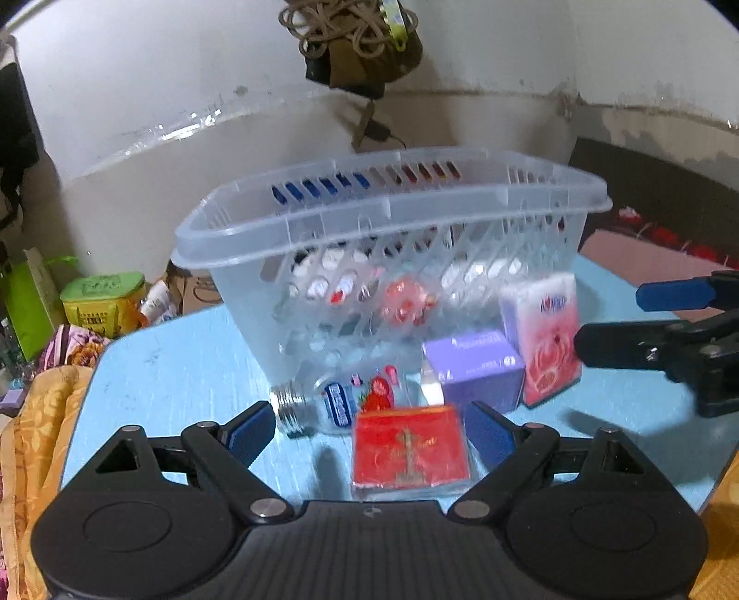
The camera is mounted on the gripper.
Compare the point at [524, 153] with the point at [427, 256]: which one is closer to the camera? the point at [427, 256]
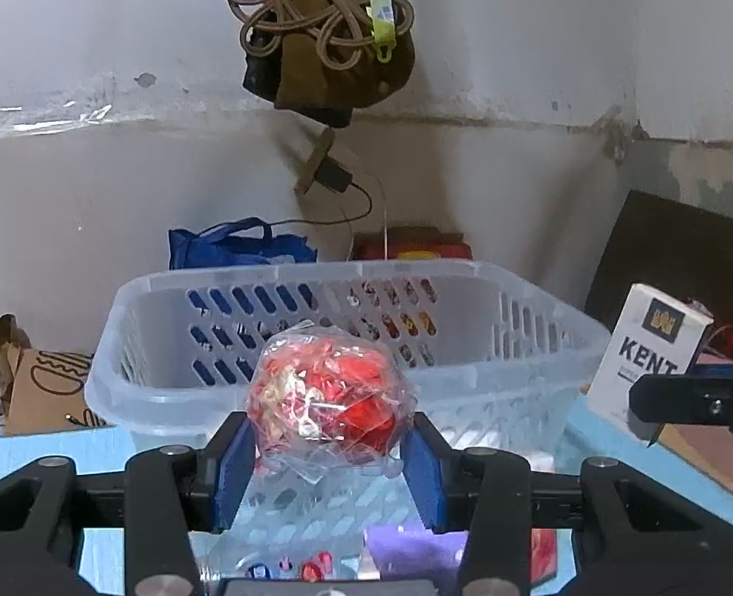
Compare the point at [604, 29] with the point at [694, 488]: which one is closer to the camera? the point at [694, 488]
